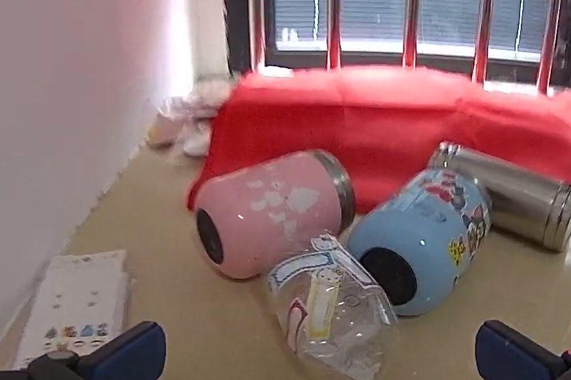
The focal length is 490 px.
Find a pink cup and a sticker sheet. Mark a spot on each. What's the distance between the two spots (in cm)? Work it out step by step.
Pink cup: at (272, 214), depth ≈ 35.3 cm
Sticker sheet: at (77, 308), depth ≈ 34.3 cm
Difference in the image plane ≈ 17.3 cm
Depth difference = 35.3 − 34.3 = 1.0 cm
Straight-line distance = √(difference in the image plane² + depth difference²) = √(17.3² + 1.0²) = 17.3 cm
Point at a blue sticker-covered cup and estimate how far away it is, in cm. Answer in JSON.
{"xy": [422, 243], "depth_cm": 31.0}
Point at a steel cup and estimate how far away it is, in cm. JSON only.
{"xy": [517, 194], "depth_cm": 41.2}
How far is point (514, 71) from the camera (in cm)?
85.0
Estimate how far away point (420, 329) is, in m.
0.34
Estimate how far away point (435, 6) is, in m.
0.79
